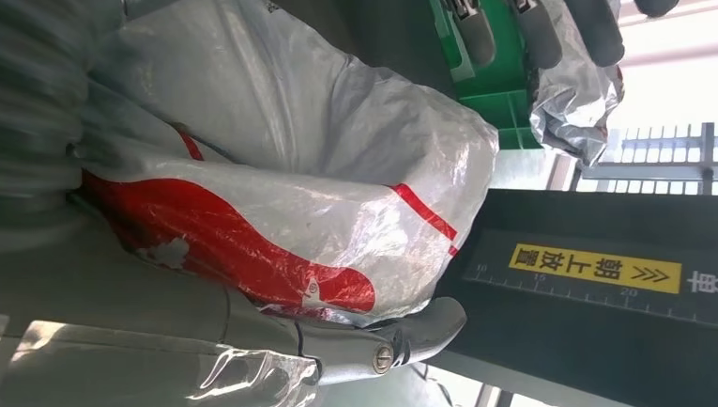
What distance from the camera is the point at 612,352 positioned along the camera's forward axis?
0.21 m

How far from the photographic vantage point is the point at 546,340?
226 millimetres

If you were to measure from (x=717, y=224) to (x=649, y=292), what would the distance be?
6.1cm

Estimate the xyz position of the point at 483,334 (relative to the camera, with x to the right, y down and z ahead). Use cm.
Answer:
(7.6, 8.0, 24.5)

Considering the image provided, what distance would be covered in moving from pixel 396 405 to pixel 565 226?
0.29 meters

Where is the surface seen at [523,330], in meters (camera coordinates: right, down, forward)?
(0.096, 0.074, 0.235)

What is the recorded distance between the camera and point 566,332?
0.737ft

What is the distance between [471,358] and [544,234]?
0.10m

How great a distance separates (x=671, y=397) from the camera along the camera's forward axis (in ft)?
0.60

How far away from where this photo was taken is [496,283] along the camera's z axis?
266 mm

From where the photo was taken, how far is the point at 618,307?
8.72 inches

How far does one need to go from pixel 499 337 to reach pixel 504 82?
293 millimetres

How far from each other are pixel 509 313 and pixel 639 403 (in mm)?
76

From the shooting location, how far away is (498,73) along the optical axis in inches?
16.93

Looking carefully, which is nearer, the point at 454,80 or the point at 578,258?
the point at 578,258

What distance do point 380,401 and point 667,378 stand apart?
295 millimetres

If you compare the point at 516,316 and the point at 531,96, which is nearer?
the point at 516,316

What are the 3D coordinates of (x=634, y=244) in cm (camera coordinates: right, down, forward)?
(16.8, 2.5, 24.4)

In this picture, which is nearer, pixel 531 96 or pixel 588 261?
pixel 588 261

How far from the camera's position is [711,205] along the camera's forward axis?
241 mm

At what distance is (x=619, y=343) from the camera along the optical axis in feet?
0.68
